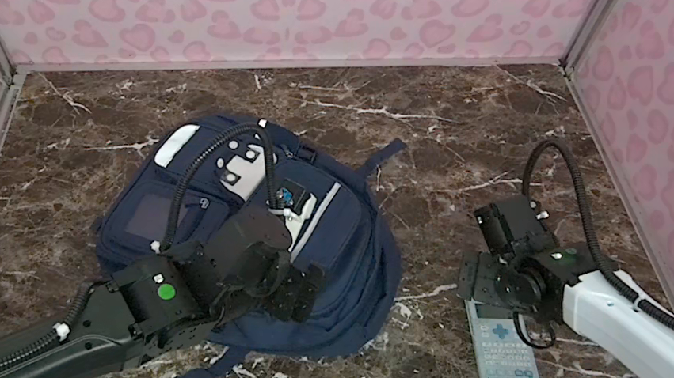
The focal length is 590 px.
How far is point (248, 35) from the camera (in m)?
1.214
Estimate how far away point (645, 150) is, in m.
1.058
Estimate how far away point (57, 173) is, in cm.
106.8
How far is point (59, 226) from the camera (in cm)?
100.1
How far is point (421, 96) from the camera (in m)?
1.182
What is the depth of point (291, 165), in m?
0.998
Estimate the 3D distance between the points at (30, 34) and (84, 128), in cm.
24.2
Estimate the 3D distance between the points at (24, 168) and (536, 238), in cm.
84.3
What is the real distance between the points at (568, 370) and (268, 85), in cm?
69.9
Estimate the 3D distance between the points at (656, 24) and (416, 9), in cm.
40.8
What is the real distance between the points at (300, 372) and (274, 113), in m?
0.484
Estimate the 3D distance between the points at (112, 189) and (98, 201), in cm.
3.2
